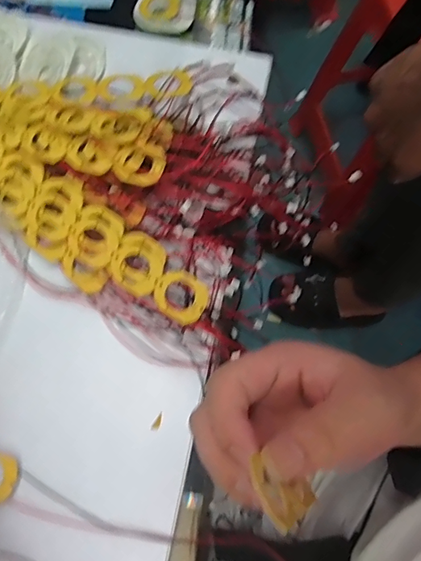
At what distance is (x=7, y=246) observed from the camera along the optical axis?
355 millimetres

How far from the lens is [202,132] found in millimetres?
396

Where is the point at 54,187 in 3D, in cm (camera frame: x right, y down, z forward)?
(-12.0, -7.1, 34.5)

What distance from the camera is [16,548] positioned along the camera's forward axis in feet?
0.954

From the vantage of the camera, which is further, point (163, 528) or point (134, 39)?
point (134, 39)

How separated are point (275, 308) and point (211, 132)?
0.758 meters

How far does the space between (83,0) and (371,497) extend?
555mm

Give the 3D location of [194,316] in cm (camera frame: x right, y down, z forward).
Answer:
(-1.2, 2.7, 33.1)

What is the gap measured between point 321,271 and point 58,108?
0.825 m

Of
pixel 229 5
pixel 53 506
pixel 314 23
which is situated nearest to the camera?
pixel 53 506

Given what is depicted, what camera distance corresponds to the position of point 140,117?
14.58 inches

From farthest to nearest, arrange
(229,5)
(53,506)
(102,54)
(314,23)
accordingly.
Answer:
(314,23)
(229,5)
(102,54)
(53,506)

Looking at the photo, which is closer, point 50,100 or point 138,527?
point 138,527

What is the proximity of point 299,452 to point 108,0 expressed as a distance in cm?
47.0

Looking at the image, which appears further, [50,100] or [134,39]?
[134,39]

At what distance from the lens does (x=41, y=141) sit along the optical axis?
0.357 meters

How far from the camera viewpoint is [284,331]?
1124 millimetres

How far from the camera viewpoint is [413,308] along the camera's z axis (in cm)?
109.3

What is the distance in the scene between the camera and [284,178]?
0.413 metres

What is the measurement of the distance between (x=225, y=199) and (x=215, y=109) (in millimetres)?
83

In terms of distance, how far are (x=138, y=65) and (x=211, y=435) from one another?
344 millimetres

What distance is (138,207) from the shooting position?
359 millimetres

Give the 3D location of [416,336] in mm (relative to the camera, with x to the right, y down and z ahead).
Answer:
(495, 137, 1132)
